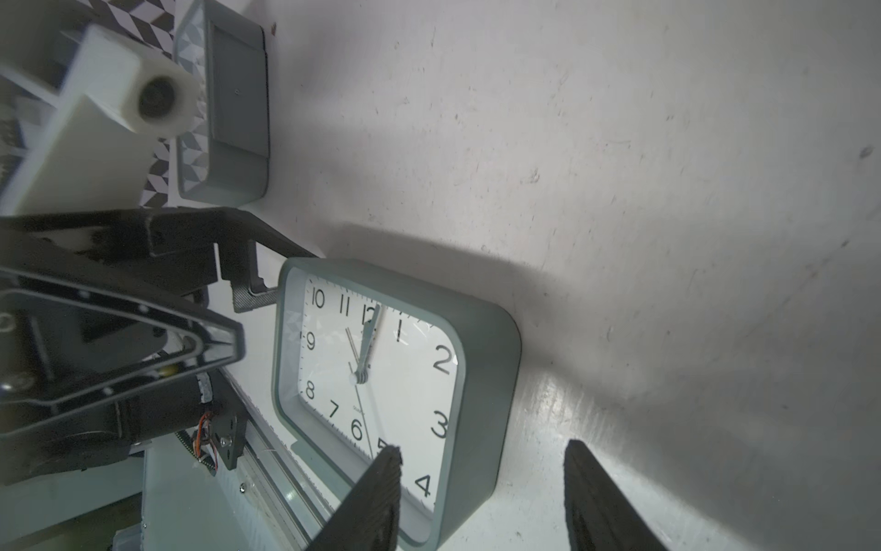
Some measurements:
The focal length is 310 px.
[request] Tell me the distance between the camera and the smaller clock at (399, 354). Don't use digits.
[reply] seventeen centimetres
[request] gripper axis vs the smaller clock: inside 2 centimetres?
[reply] no
